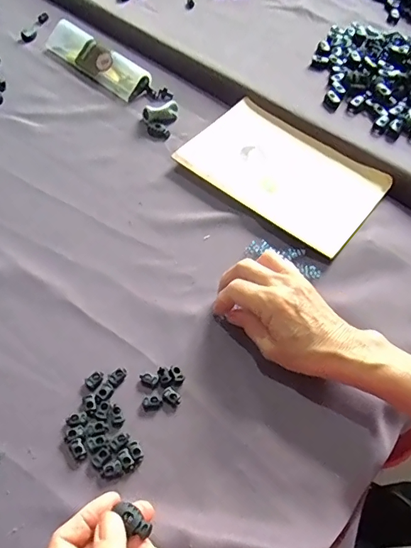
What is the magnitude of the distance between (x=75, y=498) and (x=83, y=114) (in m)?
0.428

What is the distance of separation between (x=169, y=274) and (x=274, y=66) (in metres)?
0.349

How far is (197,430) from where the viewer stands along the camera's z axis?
357 millimetres

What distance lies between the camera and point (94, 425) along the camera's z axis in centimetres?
34.9

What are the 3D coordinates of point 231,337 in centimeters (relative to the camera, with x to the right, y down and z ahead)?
(2.3, 5.7, 40.7)

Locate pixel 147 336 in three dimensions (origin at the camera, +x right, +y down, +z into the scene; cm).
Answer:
(-5.0, 5.5, 39.6)

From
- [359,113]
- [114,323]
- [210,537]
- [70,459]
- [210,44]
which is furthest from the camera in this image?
[210,44]

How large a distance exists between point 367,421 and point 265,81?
0.431 metres

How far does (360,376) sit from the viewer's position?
346mm

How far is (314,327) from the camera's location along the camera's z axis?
0.353 meters

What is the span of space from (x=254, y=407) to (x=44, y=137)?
15.08 inches

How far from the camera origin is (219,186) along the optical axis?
499 mm

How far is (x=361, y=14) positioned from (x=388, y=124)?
28.7cm

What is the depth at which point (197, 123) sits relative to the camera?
22.27 inches

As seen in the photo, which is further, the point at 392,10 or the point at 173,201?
the point at 392,10

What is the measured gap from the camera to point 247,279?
38.7 centimetres

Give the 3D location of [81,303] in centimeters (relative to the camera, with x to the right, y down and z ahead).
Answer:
(-11.3, 2.7, 41.2)

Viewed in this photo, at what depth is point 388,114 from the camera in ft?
1.832

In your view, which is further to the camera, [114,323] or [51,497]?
[114,323]

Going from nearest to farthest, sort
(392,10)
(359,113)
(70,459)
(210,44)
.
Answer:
(70,459)
(359,113)
(210,44)
(392,10)

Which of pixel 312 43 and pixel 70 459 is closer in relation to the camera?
pixel 70 459

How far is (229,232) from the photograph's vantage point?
47.9cm

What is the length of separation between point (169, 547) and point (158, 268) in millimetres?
239
